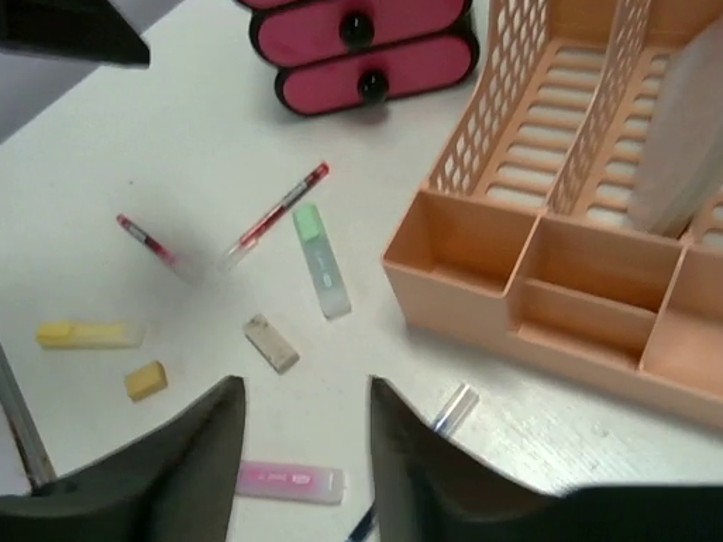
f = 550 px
- Does nudging the pink highlighter at pixel (262, 480) toward the right edge of the picture mean closing in on the blue pen at pixel (465, 397) sideways?
a. yes b. no
- a.
- If this image were shown on a transparent display and viewed from its back, is the red pen at pixel (250, 238) to the right or left of the blue pen at pixel (465, 397)?
a. right b. left
- a.
